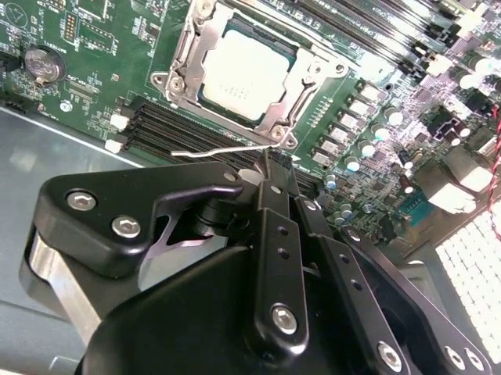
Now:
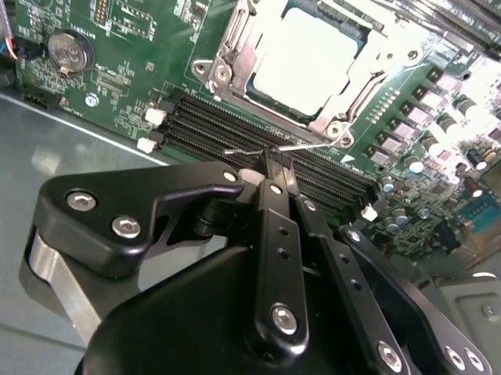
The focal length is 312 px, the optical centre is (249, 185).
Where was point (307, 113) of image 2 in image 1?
[252, 118]
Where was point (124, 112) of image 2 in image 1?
[94, 117]
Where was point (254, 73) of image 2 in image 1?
[203, 84]
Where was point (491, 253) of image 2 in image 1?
[423, 243]
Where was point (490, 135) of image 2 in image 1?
[416, 138]
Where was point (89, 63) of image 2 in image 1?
[62, 74]
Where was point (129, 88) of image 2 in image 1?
[98, 96]
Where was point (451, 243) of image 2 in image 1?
[390, 235]
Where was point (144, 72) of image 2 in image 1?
[110, 82]
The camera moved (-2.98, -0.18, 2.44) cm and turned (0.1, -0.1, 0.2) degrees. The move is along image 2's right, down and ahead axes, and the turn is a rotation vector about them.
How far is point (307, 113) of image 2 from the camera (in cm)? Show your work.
Match in image 1: (252, 118)
Lens distortion: small
With the camera's turn undone = (252, 118) rotated by (-0.1, 0.1, -0.2) degrees = (252, 119)
Disparity in x = 252 − 307 = -55 px
Pixels from centre = 252 − 249 = 3 px
Depth = (focal length × move right − pixels from centre × move ahead) ÷ disparity = (312 × (-2.98) − 3 × 2.44) ÷ (-55) = (-929.76 − 7.32) ÷ (-55) = -937.08 ÷ (-55) = 17.0 cm
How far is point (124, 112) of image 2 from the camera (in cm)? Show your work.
Match in image 1: (94, 117)
Lens distortion: small
With the camera's turn undone = (94, 117) rotated by (-0.1, 0.1, -0.2) degrees = (95, 118)
Disparity in x = 95 − 124 = -29 px
Pixels from centre = 95 − 249 = -154 px
Depth = (focal length × move right − pixels from centre × move ahead) ÷ disparity = (312 × (-2.98) − (-154) × 2.44) ÷ (-29) = (-929.76 − (-375.76)) ÷ (-29) = -554 ÷ (-29) = 19.1 cm
